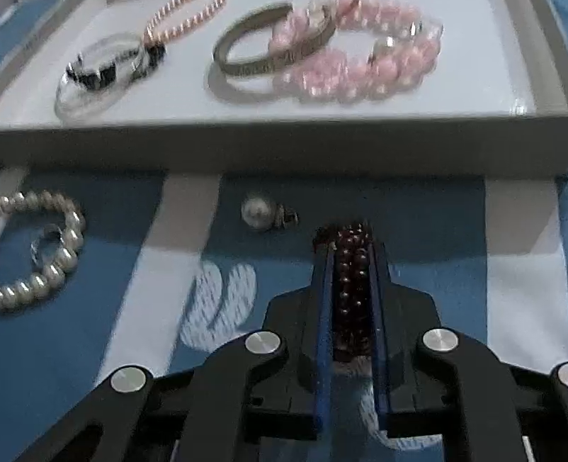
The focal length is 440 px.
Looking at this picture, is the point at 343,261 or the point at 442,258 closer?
the point at 343,261

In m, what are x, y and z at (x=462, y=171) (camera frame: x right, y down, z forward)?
(0.064, -0.020, 0.146)

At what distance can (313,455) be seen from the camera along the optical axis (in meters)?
0.119

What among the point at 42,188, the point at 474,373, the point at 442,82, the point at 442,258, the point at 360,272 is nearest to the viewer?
the point at 474,373

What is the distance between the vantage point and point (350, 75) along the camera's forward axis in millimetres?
186

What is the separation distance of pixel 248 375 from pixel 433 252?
0.091 metres

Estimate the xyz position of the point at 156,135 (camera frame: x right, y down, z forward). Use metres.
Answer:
(-0.051, -0.035, 0.164)

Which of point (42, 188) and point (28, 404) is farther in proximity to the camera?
point (42, 188)

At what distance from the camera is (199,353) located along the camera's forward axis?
14.5 centimetres

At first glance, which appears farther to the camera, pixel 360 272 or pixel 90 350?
pixel 90 350

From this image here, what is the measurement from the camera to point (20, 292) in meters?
0.174

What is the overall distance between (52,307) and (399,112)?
0.174m

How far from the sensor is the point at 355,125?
0.136 meters

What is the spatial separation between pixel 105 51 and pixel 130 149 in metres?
0.144

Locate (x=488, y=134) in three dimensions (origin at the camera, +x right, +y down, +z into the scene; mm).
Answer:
(65, -30, 127)

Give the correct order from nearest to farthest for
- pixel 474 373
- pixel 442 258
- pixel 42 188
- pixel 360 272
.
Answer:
pixel 474 373 < pixel 360 272 < pixel 442 258 < pixel 42 188

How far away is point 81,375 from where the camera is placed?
0.151 m

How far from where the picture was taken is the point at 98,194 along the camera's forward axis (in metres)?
0.198

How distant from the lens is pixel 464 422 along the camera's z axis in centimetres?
5.6

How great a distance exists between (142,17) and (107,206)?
0.177 meters

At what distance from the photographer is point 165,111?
21.7cm

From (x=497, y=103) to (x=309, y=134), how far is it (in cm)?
8.8

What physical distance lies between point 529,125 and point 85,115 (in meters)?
0.230
